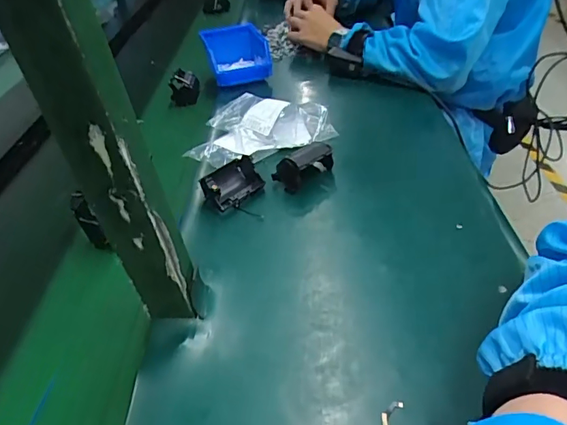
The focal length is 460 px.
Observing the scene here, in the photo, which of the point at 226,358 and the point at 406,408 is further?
the point at 226,358

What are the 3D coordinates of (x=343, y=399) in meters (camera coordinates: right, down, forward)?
(0.046, 0.143, 0.350)

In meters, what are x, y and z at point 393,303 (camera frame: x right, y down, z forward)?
(0.102, 0.084, 0.423)

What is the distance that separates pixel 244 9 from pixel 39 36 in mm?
1731

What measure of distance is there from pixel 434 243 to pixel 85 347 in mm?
361

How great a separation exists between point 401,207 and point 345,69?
402 millimetres

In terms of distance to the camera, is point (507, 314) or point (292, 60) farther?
point (292, 60)

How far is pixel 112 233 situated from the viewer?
35.2 cm

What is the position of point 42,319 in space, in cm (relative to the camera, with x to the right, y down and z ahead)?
(-24.4, 10.9, 46.7)

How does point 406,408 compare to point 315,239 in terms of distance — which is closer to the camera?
point 406,408

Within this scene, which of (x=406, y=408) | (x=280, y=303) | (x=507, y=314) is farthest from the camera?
(x=280, y=303)

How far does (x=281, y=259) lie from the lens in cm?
47.8

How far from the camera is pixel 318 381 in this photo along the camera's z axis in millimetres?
365

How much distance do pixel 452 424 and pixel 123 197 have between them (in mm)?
284

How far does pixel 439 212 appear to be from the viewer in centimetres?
50.7

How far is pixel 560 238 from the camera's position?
12.80 inches

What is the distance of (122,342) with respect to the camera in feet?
1.39

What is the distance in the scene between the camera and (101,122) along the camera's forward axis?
296 millimetres

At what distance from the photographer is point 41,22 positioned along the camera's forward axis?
25.7cm

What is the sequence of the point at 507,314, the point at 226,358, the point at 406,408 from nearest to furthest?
the point at 507,314, the point at 406,408, the point at 226,358

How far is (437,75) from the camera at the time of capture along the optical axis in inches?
28.59

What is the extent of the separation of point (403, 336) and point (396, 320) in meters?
0.02

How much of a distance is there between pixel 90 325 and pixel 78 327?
0.01 meters
